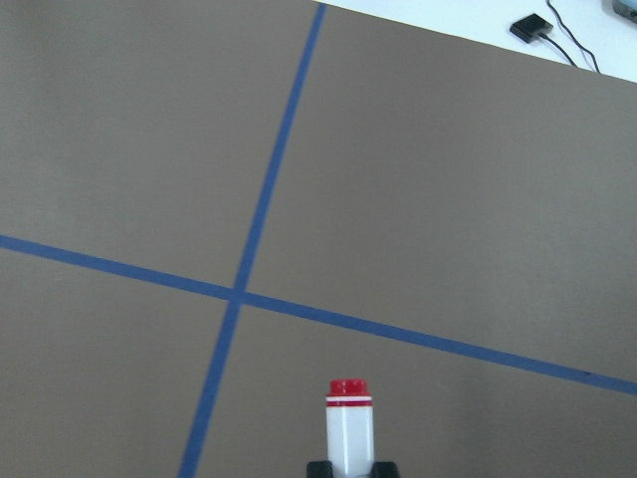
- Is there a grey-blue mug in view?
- no
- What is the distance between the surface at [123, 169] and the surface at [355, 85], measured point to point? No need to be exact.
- roughly 27 centimeters
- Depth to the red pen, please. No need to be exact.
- roughly 16 centimeters
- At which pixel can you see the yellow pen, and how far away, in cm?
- not found
